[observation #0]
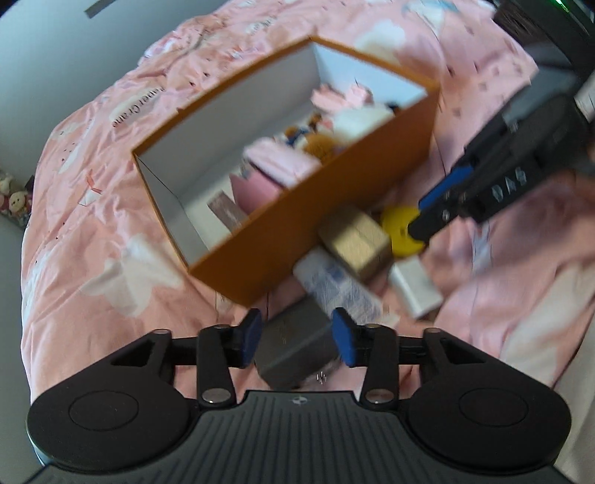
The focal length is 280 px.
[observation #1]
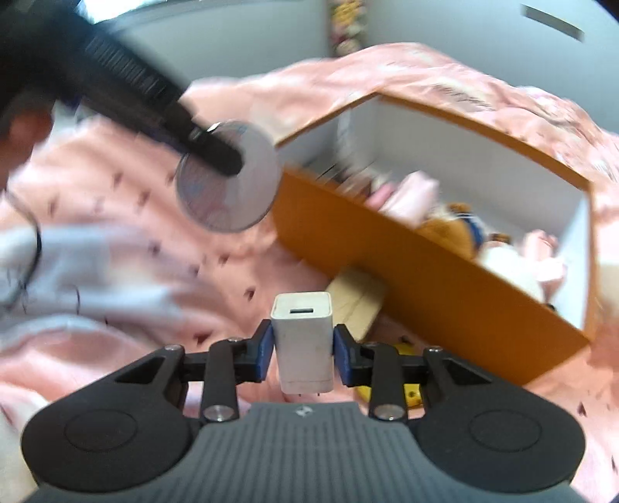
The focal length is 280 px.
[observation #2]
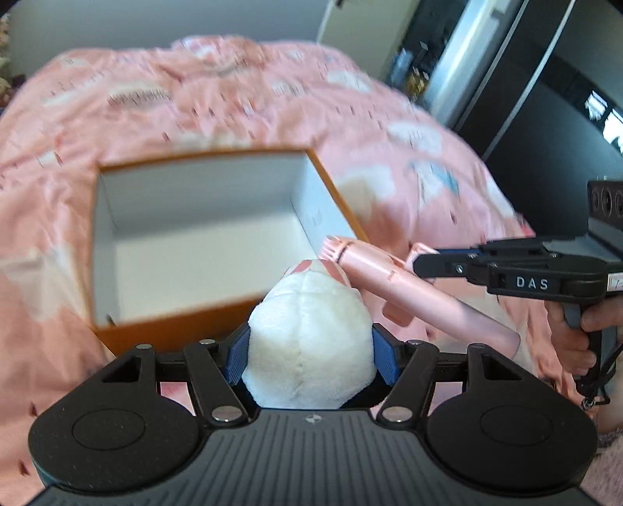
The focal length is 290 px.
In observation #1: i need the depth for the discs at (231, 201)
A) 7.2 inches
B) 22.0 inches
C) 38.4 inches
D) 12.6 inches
A
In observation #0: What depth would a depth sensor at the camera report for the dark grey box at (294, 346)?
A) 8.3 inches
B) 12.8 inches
A
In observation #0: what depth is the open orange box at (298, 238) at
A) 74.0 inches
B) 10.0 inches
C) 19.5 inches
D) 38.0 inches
B
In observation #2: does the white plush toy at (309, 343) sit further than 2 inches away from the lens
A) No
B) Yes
B
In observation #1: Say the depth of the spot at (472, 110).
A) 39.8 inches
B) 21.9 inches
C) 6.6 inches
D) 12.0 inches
B
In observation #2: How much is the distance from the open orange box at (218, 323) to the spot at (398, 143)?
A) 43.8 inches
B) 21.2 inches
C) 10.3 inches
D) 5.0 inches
B
